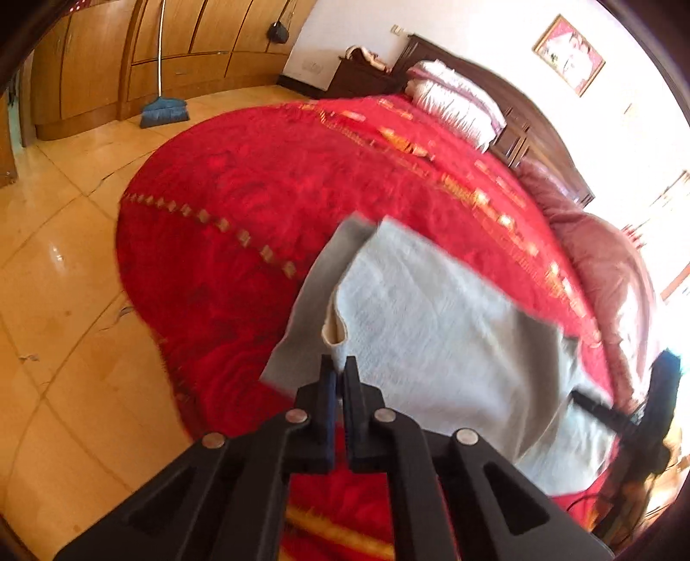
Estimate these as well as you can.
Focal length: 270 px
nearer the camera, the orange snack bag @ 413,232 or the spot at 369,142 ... Can't see any orange snack bag.
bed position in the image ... 258,181
